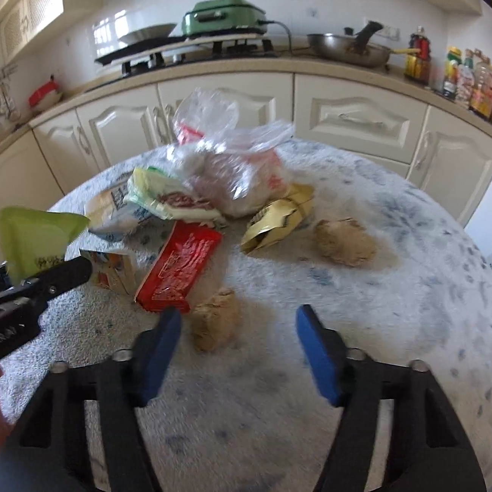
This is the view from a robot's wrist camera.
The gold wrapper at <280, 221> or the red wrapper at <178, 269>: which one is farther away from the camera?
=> the red wrapper
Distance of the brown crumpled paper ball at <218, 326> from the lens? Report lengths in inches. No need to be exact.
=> 5in
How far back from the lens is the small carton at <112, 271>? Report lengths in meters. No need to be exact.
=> 0.14m
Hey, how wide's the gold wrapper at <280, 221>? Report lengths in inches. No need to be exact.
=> 1in
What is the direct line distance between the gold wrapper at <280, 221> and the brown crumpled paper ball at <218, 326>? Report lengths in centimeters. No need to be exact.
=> 7cm
